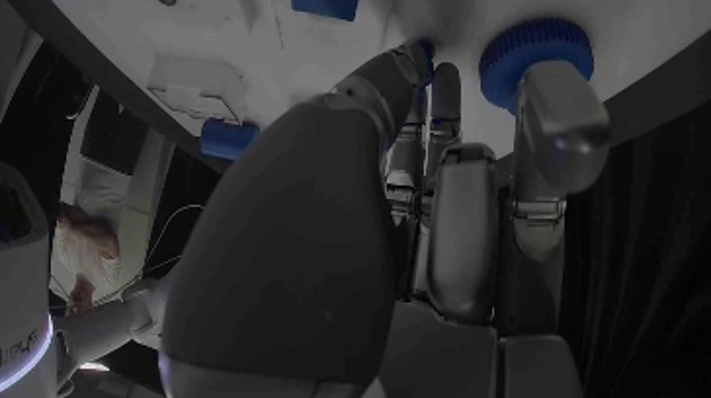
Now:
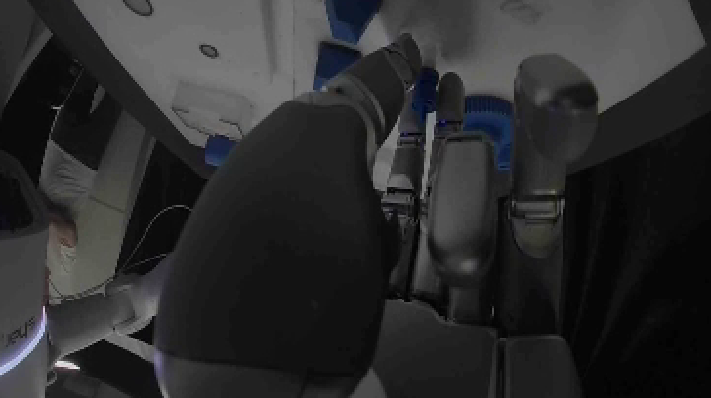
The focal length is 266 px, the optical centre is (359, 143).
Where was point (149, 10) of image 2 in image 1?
out of view
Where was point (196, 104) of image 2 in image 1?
[173, 79]
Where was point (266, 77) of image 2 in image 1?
[242, 23]
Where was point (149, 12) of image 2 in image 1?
out of view
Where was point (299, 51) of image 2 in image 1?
out of view
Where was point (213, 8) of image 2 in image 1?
out of view
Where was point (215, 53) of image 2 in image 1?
out of view
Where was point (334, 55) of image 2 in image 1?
out of view
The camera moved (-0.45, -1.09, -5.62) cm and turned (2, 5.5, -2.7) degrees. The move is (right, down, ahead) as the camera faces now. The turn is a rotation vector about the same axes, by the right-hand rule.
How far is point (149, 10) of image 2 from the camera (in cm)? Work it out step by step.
In image 1: out of view, so can't triangulate
Estimated depth ~ 11.9 cm
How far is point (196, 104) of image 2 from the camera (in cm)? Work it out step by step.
In image 1: (173, 79)
Lens distortion: too large to triangulate
Estimated depth ~ 20.7 cm
